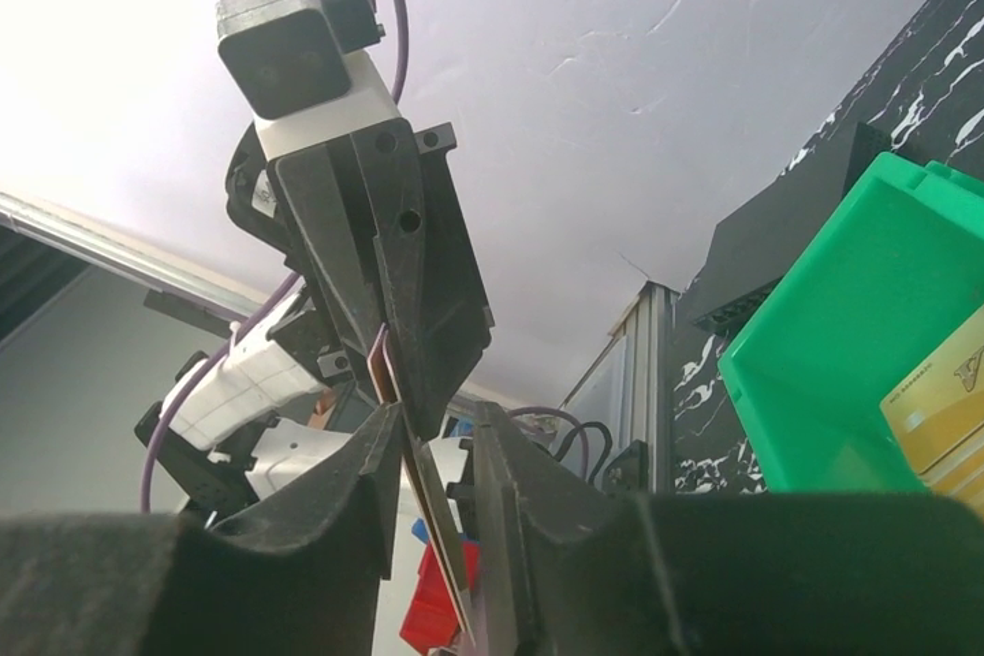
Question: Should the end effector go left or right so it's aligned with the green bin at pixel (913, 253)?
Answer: right

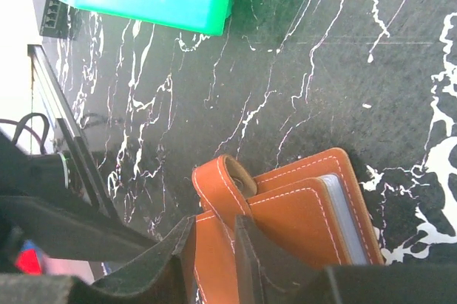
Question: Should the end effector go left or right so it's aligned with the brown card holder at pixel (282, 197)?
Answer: right

